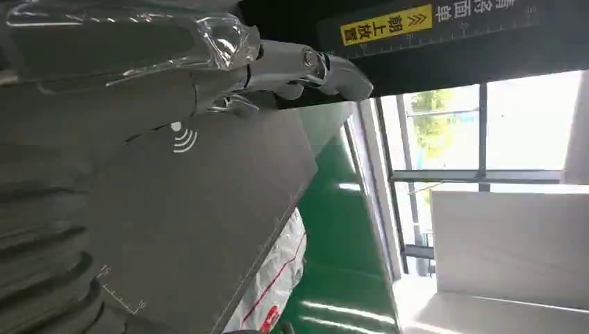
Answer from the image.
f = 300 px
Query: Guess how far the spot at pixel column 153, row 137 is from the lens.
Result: 0.244 m
